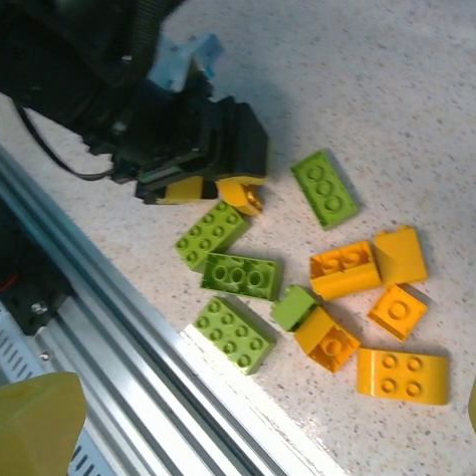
Is it wrong to say that the orange lego at (342, 271) sits right of the six-stud green brick at (220, 228) from the camera's point of view?
Answer:
no
If the six-stud green brick at (220, 228) is pushed straight away from the orange lego at (342, 271), which way does the six-stud green brick at (220, 228) slide in the image, left or right?
Answer:
left
